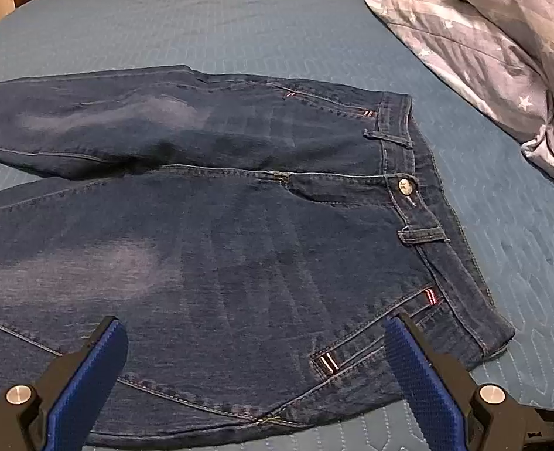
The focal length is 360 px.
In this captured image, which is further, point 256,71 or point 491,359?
point 256,71

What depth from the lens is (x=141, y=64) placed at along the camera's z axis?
1.848ft

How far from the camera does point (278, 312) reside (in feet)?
0.85

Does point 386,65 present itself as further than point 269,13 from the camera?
No

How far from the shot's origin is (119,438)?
0.20 m

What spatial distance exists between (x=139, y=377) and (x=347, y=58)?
633 mm

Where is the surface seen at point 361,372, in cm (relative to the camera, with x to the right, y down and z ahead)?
(5.9, 10.1, 23.3)

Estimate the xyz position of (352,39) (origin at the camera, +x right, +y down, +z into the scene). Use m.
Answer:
(0.172, -0.409, 0.718)

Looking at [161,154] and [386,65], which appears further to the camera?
[386,65]

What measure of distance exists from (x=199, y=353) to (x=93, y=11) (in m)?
1.05

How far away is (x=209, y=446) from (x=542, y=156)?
1.890 ft

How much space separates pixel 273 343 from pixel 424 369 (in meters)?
0.17

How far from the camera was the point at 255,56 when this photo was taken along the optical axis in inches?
23.68

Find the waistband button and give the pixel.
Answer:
(403, 186)

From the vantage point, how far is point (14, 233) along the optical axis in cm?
28.5

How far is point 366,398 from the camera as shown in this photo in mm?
226

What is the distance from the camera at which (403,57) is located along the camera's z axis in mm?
680

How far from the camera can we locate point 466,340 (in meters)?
0.25
